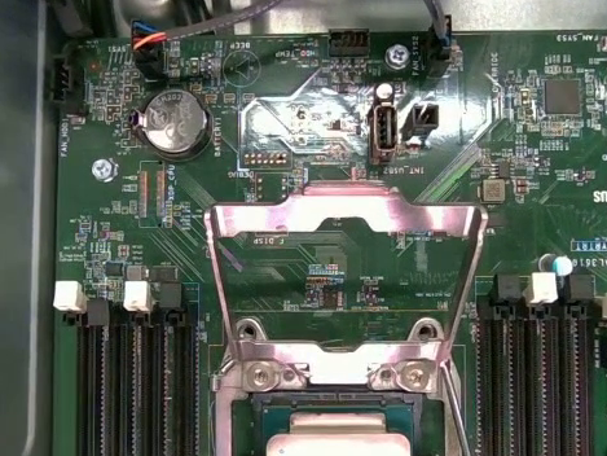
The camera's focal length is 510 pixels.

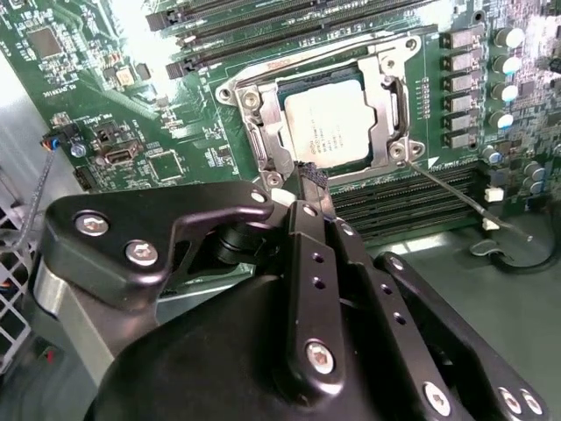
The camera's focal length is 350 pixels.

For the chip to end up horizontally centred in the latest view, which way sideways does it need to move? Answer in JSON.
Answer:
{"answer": "right"}
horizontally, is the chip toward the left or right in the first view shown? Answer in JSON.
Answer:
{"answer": "right"}
